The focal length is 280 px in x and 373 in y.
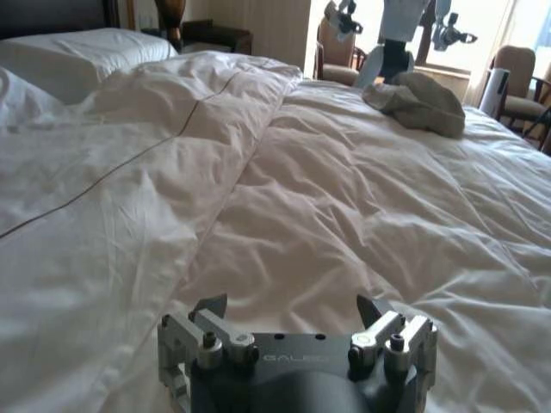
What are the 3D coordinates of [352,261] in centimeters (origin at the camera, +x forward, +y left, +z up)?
(47.1, -12.4, -6.4)

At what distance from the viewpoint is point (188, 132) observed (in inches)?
26.00

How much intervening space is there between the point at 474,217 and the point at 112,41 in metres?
1.430

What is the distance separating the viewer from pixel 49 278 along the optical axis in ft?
0.947

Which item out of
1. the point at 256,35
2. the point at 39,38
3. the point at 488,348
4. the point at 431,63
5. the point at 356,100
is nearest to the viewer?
the point at 488,348

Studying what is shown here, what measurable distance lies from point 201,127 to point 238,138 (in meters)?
0.090

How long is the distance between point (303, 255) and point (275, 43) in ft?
10.211

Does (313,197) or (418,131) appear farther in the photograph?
(418,131)

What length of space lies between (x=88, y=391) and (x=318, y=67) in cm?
322.6

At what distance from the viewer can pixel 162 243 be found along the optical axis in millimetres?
403

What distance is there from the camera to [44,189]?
41.1 cm

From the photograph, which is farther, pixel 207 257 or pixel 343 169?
pixel 343 169

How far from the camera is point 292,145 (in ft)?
2.489

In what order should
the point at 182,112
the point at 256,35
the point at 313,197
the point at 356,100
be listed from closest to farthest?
the point at 313,197
the point at 182,112
the point at 356,100
the point at 256,35

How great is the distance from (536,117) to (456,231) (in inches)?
148.18

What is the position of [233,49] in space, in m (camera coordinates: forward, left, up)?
(2.477, 0.395, 1.075)

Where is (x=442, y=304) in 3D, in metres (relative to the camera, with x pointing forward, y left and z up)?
(0.421, -0.249, -0.105)

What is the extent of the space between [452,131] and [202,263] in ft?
3.513

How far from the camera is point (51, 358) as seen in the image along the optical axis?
0.862ft

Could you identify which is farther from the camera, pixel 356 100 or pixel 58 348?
pixel 356 100

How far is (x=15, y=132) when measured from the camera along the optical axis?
1.801 ft

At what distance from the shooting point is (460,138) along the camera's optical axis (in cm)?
109.6

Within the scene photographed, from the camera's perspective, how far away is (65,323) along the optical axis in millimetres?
278
